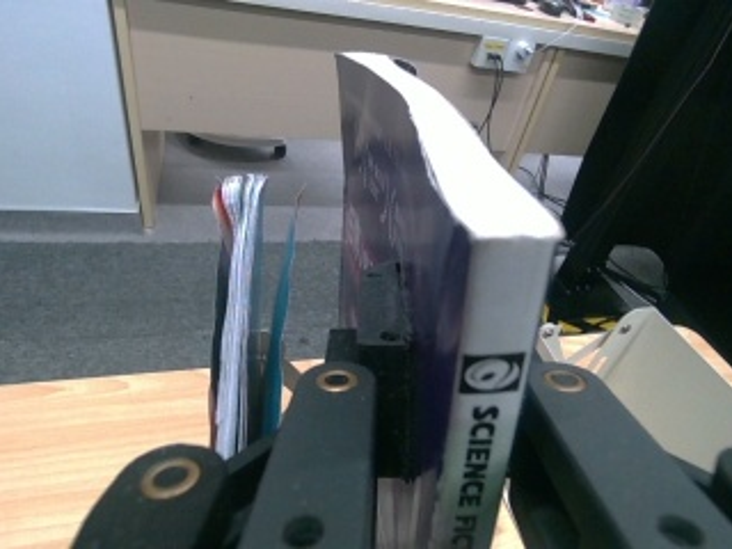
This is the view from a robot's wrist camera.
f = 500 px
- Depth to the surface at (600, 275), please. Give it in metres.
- Approximately 1.647 metres.
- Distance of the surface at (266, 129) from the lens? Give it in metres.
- I'd estimate 1.434 metres.
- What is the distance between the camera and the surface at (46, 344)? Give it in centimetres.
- Looks like 119.1 centimetres.
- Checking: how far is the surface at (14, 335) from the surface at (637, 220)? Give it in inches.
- Roughly 68.3 inches in a straight line.
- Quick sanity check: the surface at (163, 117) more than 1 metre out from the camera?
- yes
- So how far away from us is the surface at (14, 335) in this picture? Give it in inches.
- The camera is 47.1 inches from the surface at (14, 335).
